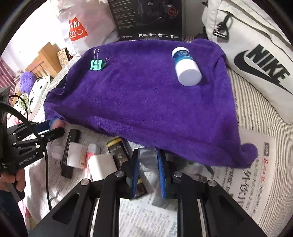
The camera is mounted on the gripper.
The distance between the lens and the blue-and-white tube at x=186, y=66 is 138 mm.
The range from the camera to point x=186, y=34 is 281 mm.
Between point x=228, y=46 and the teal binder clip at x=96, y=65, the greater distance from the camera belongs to the teal binder clip at x=96, y=65.
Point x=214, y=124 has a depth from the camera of 125 mm.
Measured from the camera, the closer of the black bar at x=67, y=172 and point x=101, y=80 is the black bar at x=67, y=172.
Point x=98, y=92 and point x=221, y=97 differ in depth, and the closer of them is point x=221, y=97.
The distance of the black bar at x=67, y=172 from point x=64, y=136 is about 72 mm.
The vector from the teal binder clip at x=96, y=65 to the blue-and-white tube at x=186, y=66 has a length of 201 mm.
